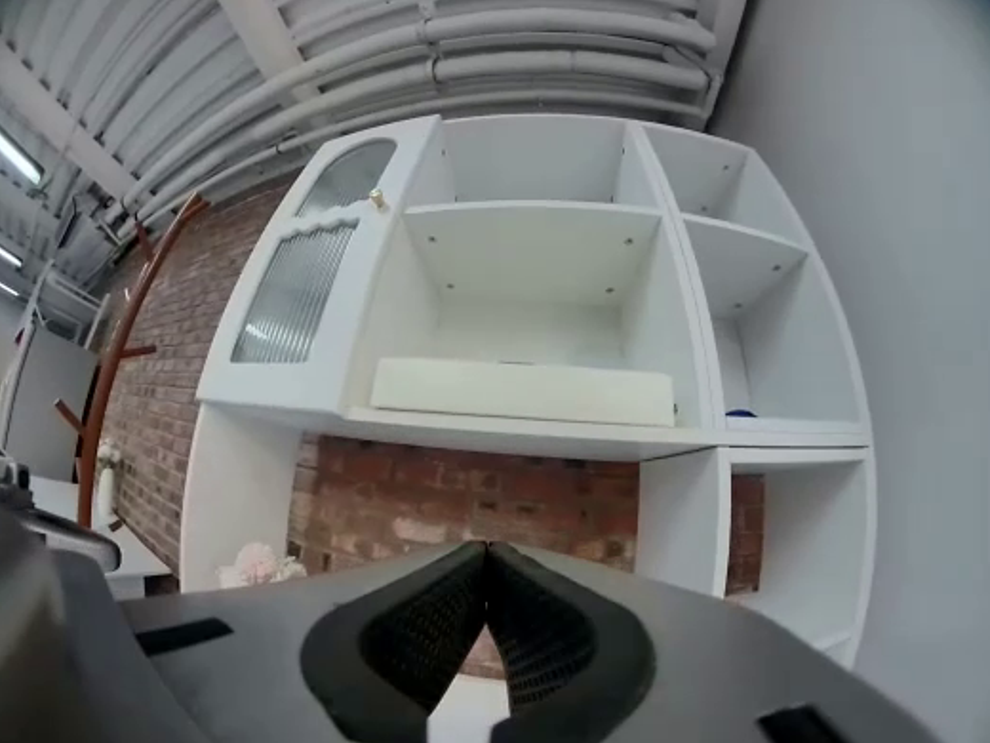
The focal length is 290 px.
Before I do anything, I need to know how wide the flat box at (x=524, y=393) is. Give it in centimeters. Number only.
5.7
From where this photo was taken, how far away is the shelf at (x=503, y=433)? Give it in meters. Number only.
0.283
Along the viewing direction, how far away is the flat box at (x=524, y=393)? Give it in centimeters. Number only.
27.8
